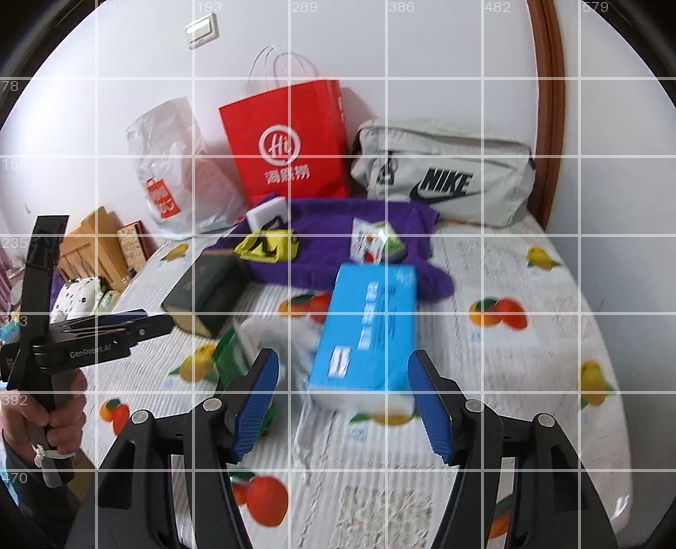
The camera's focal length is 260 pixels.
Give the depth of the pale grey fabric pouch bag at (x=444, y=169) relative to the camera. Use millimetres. about 397 millimeters
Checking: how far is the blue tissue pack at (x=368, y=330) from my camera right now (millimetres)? about 229 millimeters
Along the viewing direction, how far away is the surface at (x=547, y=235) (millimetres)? about 533 millimeters
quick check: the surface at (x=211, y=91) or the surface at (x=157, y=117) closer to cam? the surface at (x=157, y=117)
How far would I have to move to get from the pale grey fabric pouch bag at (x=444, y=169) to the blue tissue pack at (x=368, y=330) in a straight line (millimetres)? about 332 millimeters
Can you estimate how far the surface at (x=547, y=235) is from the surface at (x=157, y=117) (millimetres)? about 953 millimeters
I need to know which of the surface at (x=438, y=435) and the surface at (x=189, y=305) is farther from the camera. the surface at (x=189, y=305)
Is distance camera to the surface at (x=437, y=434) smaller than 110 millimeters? yes
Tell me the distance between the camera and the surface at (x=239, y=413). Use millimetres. about 72 millimeters
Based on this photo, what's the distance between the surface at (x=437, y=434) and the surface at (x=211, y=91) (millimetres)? about 748 millimeters
